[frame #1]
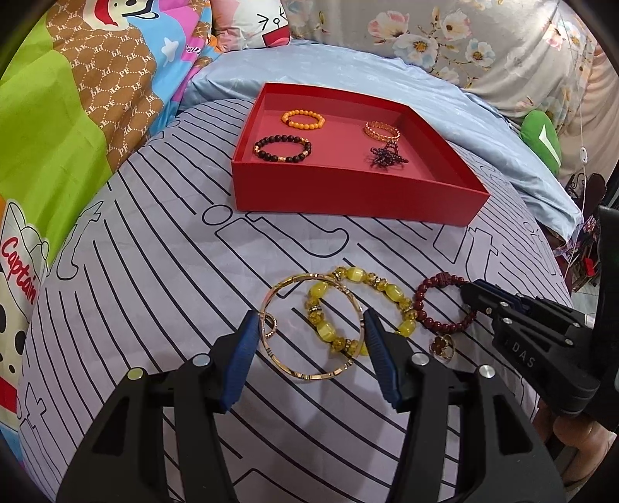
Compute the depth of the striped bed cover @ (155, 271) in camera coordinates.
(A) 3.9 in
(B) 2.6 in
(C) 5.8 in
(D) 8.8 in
(C)
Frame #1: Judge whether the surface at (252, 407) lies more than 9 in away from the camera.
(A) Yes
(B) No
(B)
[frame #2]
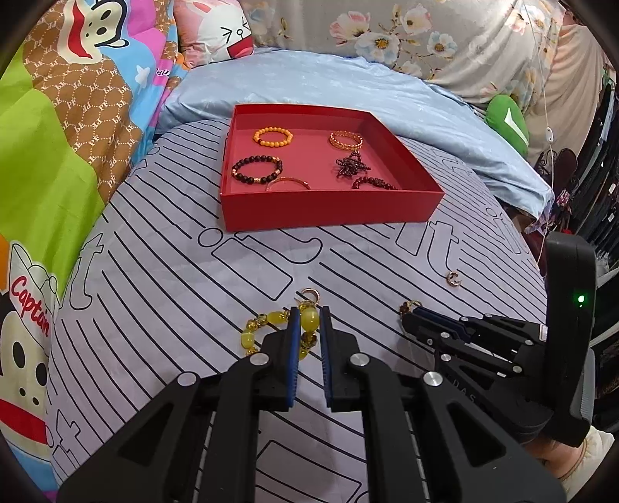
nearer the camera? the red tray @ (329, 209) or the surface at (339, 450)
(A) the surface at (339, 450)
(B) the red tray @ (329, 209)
(A)
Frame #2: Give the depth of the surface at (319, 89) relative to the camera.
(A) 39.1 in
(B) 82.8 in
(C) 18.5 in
(C)
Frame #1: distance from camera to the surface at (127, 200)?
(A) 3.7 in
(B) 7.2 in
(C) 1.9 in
(B)
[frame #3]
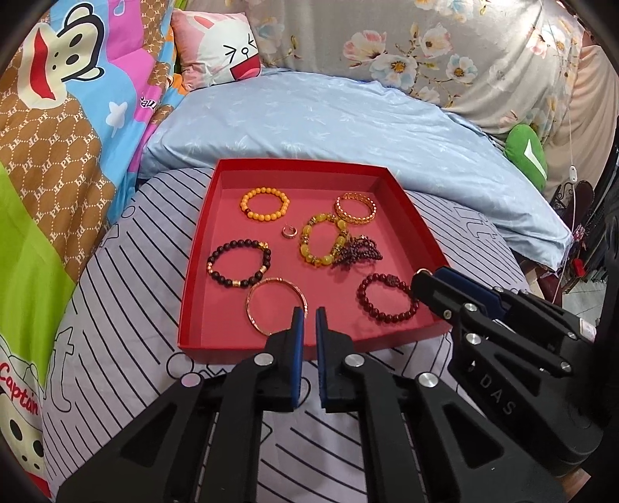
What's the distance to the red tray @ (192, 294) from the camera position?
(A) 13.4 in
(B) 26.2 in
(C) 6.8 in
(C)
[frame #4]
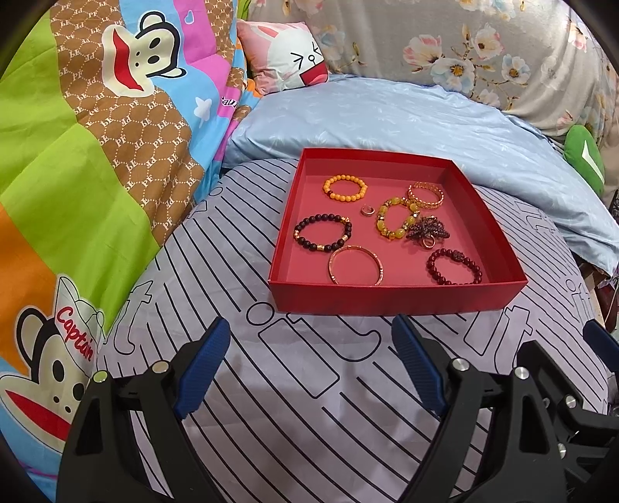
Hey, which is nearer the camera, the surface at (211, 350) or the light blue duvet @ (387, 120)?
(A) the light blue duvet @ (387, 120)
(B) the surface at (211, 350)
(B)
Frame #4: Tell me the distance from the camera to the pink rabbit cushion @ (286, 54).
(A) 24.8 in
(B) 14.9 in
(A)
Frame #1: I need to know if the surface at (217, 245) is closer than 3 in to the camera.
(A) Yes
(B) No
(B)
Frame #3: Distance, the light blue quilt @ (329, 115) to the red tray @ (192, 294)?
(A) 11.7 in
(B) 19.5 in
(B)
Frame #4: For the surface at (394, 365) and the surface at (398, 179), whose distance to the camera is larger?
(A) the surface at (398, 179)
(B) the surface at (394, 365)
(A)
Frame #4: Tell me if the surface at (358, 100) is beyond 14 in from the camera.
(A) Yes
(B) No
(A)
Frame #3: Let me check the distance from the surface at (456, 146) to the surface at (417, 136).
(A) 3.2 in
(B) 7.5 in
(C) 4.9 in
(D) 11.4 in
(B)
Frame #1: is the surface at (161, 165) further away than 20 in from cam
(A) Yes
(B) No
(B)
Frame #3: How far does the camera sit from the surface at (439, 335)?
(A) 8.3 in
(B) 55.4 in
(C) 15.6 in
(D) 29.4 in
(A)
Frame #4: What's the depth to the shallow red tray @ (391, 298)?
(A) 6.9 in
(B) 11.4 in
(A)
